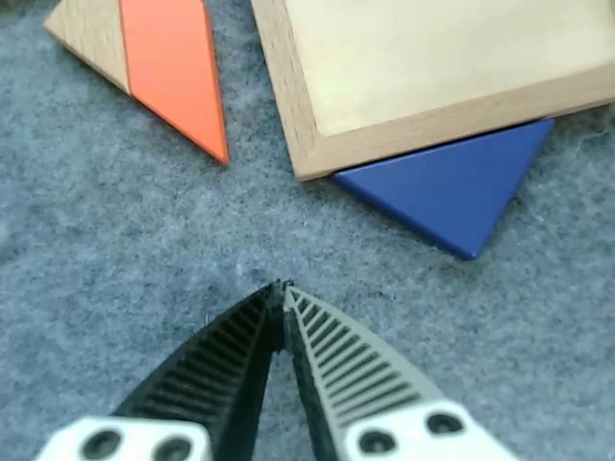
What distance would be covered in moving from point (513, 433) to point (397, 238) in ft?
0.218

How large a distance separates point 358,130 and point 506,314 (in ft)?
0.231

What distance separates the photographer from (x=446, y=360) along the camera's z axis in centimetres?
13.0

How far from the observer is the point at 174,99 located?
127 millimetres

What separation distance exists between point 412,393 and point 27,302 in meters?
0.119

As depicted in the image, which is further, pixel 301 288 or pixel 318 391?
pixel 301 288

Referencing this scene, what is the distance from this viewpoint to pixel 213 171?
0.441ft

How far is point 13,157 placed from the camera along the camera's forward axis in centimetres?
13.6

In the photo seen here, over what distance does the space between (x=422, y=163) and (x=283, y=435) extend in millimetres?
90

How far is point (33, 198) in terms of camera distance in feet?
0.445

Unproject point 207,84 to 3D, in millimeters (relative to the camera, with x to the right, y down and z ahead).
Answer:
(-29, -43, 127)

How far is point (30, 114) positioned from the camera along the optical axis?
0.450 ft

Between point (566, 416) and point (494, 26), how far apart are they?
119 millimetres

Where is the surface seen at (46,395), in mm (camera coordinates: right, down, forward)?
(-79, 50, 133)

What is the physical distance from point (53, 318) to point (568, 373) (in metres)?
0.156

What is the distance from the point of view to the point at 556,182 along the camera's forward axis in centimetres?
13.2

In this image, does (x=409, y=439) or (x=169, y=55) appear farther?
(x=169, y=55)

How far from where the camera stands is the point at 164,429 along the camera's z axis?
0.072 metres

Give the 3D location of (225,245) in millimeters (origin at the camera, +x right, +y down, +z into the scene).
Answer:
(-25, 4, 133)

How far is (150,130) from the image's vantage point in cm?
13.6

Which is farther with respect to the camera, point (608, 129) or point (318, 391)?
point (608, 129)
